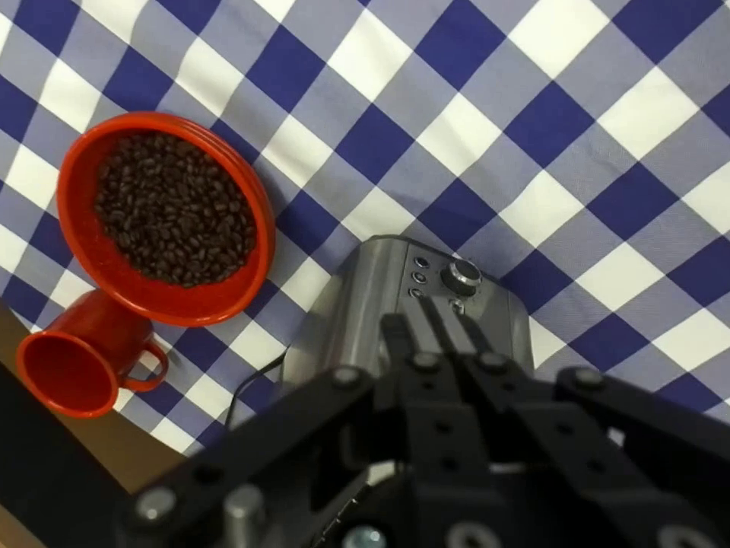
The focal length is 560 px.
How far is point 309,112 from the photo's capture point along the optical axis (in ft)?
1.326

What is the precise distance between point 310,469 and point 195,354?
458 mm

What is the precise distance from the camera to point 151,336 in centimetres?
52.8

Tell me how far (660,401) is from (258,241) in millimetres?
338

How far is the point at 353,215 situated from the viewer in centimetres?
44.0

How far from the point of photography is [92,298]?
1.601 ft

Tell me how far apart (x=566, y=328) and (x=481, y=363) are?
0.362 meters

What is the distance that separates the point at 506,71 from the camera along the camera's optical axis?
37.3cm

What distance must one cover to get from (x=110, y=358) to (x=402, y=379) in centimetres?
39.9

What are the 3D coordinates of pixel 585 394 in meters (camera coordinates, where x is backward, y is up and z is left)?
(-0.120, -0.025, -0.046)

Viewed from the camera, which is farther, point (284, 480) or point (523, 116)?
point (523, 116)

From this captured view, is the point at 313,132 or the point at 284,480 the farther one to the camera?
the point at 313,132

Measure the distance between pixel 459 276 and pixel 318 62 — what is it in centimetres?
17.8

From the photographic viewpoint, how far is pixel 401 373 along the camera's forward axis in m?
0.126

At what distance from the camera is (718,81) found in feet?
1.183

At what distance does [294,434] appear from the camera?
0.326 feet

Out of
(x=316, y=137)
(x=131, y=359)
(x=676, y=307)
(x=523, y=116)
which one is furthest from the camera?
(x=131, y=359)

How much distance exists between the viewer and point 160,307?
1.432 feet

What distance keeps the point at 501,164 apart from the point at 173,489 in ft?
1.186

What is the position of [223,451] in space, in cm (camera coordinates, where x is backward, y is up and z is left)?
(-9.4, -3.1, 2.4)

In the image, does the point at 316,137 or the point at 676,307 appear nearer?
the point at 316,137

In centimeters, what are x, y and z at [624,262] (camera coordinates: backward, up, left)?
(-43.0, 0.8, -19.1)

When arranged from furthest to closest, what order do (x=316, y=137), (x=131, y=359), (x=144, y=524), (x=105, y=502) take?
(x=105, y=502) > (x=131, y=359) > (x=316, y=137) > (x=144, y=524)
